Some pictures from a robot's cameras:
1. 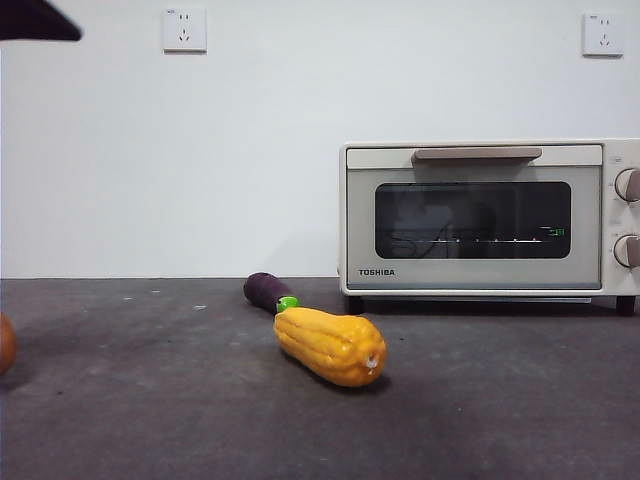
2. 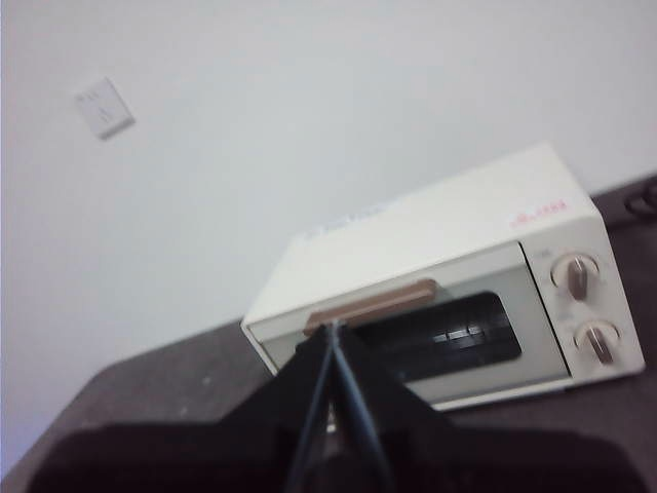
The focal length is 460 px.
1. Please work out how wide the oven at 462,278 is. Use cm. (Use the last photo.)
25.6cm
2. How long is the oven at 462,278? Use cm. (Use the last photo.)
35.9cm
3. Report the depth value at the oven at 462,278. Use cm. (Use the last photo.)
42.1cm
